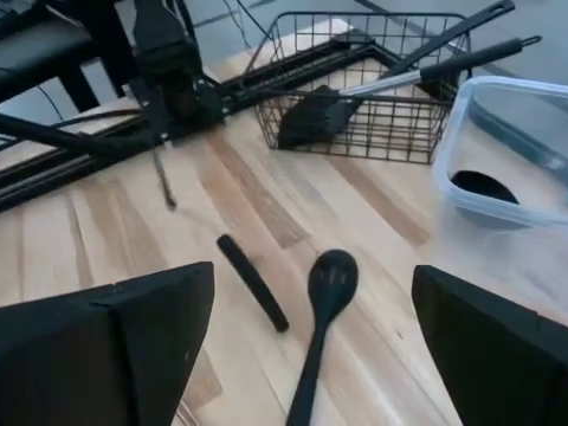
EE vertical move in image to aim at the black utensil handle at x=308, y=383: down
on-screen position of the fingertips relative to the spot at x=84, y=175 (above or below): below
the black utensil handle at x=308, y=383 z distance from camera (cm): 37
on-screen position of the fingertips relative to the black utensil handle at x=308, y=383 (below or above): above
